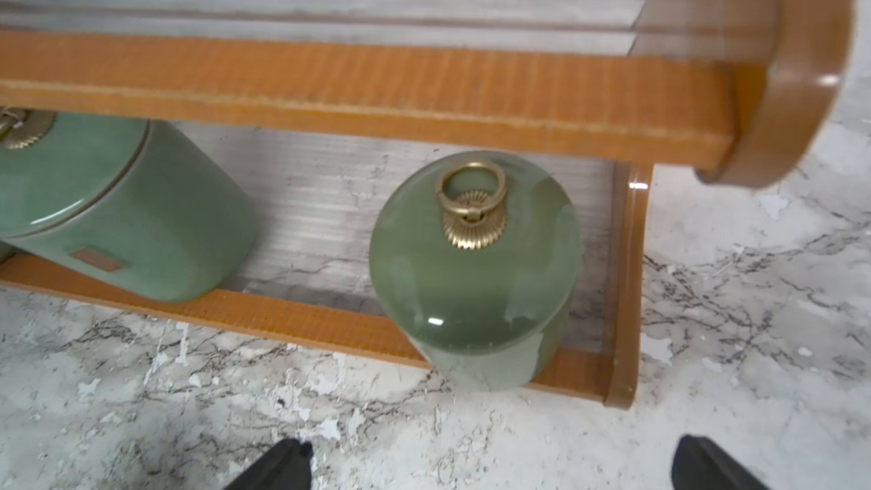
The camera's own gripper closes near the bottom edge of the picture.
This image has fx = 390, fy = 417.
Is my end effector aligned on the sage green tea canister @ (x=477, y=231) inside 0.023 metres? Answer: no
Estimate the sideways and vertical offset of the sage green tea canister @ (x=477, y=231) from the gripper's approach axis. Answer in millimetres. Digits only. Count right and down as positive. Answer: (-7, -33)
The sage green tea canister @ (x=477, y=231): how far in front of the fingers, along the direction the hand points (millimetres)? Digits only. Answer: 53
